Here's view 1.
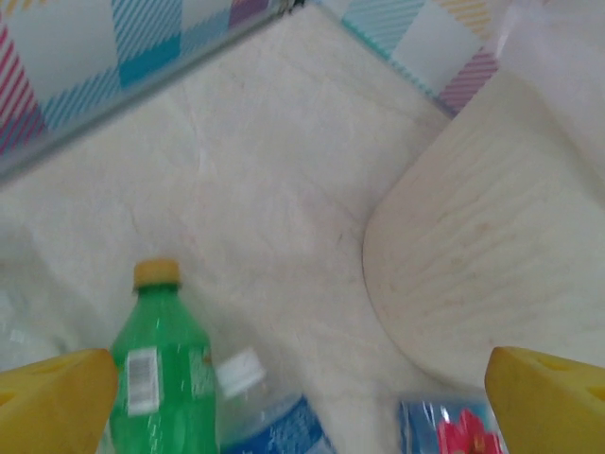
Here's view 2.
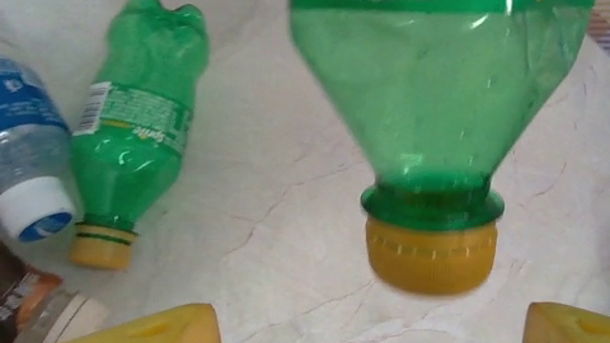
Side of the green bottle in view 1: left.
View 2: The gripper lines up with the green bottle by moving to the left.
